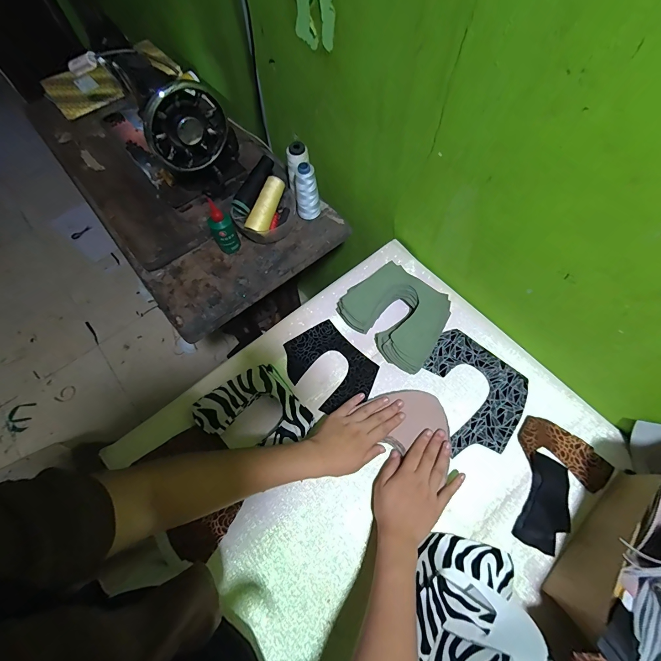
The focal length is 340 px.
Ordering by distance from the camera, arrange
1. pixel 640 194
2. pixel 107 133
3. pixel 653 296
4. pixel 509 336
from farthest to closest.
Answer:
pixel 107 133 > pixel 509 336 > pixel 653 296 > pixel 640 194

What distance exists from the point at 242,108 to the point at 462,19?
26.38 inches

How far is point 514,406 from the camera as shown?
0.519 m

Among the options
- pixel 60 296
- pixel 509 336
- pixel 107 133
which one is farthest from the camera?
pixel 60 296

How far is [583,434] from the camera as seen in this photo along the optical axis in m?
0.495

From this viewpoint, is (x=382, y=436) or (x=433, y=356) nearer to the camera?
(x=382, y=436)

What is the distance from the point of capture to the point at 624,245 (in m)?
0.343

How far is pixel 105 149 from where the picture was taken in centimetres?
75.9

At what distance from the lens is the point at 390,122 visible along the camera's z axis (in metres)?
0.495

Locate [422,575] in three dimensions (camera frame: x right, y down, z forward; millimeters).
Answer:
(117, 314, 431)

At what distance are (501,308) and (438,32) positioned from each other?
14.97 inches

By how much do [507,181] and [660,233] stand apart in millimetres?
160

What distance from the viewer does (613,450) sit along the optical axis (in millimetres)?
481

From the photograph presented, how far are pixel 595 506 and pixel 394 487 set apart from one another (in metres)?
0.274

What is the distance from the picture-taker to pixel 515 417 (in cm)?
51.2

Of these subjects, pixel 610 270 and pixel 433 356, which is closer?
pixel 610 270

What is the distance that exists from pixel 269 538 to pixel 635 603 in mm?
414

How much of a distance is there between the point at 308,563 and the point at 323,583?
30mm

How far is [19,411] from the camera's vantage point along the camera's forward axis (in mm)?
1247

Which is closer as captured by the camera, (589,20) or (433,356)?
(589,20)

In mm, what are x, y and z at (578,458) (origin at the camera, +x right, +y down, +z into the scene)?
(356, 184, 484)

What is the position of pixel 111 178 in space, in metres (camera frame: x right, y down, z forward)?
(-0.465, -0.322, 0.714)

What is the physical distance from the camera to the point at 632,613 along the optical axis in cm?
33.7
